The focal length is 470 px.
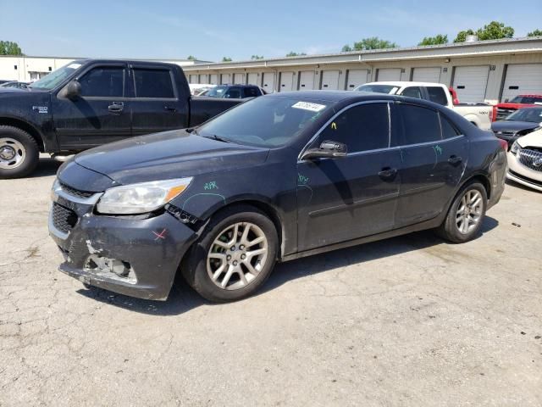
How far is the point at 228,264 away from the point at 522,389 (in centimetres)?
204

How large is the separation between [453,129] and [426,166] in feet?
2.45

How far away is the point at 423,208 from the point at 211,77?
51.0 metres

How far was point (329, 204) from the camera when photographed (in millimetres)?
3893

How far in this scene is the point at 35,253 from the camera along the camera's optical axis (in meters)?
4.32

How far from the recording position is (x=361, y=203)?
411 centimetres

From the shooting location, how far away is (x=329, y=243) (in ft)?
13.2

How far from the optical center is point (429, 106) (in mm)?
4840

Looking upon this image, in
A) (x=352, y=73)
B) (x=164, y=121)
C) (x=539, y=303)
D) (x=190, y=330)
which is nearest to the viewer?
(x=190, y=330)

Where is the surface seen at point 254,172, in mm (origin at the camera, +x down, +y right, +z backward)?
(-232, -124, -3502)

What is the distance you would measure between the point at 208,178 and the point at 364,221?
1.60 metres

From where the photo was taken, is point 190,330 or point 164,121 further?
point 164,121

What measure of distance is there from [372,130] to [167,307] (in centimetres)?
237

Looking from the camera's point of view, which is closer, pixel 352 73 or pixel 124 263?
pixel 124 263

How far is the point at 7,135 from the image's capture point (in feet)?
23.1

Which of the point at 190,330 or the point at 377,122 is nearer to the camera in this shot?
the point at 190,330

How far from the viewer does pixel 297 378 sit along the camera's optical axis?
2723mm

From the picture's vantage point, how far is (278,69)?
130 feet

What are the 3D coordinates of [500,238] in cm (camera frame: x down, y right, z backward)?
(42, 276, -561)

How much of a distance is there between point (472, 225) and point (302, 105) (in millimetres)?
2534

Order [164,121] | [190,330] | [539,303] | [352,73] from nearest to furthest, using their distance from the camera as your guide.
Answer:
1. [190,330]
2. [539,303]
3. [164,121]
4. [352,73]

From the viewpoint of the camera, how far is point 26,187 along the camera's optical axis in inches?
268

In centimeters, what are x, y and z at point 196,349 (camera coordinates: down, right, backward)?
(92, -47, -296)
